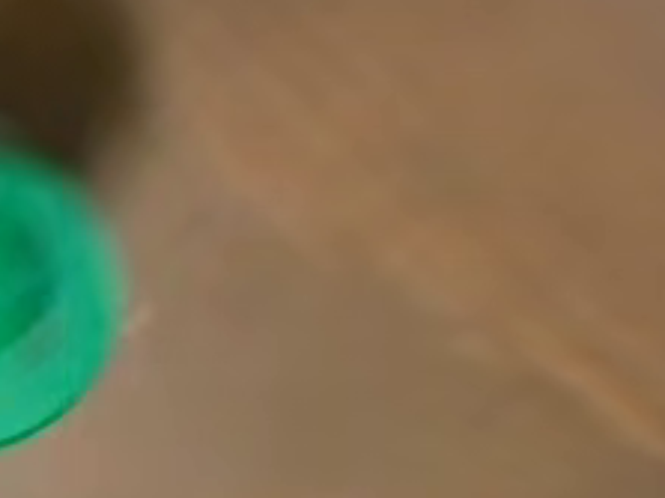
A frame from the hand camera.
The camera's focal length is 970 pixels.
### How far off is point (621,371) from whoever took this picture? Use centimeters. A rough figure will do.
41 cm

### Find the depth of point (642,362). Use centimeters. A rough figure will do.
42 cm

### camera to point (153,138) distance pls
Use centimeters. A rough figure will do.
29 cm

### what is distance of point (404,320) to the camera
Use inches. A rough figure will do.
14 in

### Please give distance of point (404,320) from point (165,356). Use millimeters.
91 mm

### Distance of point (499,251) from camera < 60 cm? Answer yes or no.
yes

